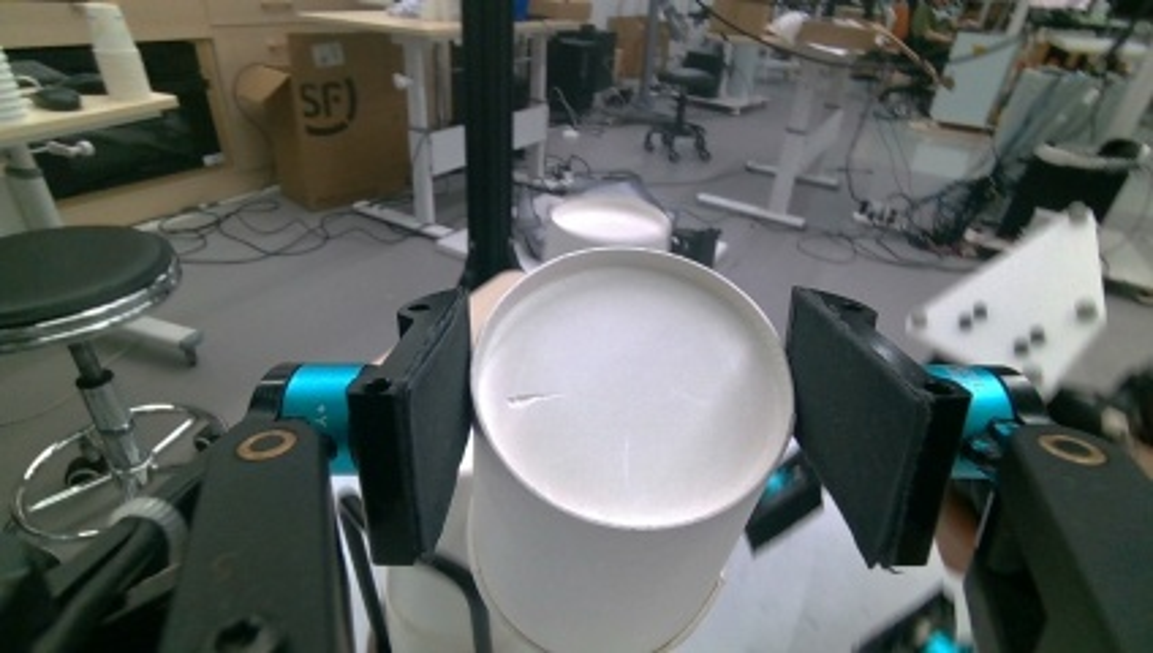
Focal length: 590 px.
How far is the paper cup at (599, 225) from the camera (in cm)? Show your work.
Physical size ≈ 5.5 cm
Edges: (547, 230), (667, 219)
Size in pixels = sqrt((667 - 547)^2 + (230 - 219)^2) = 121 px
Depth = focal length * physical size / size in pixels = 590 * 5.5 / 121 = 26.8 cm
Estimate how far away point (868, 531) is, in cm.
7.7
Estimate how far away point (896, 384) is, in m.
0.072
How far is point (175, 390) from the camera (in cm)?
140.7
